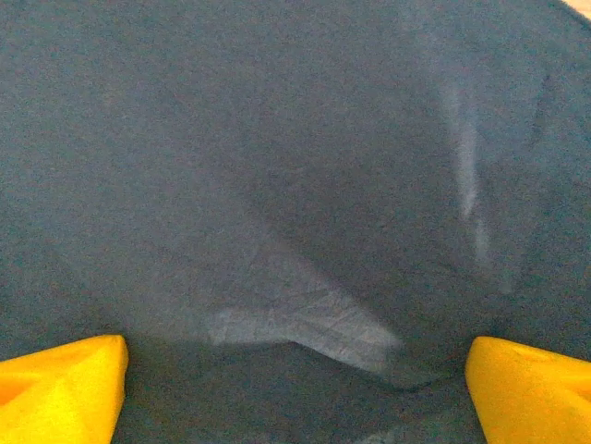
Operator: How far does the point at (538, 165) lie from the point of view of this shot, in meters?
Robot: 0.094 meters or so.
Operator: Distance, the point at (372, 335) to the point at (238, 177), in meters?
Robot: It comes to 0.053 meters.
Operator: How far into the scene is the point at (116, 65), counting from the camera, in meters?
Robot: Close to 0.098 meters.
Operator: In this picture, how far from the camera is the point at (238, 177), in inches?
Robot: Depth: 3.7 inches.
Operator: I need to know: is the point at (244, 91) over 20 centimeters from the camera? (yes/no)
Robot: No.
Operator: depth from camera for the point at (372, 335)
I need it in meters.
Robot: Somewhere near 0.091 meters.
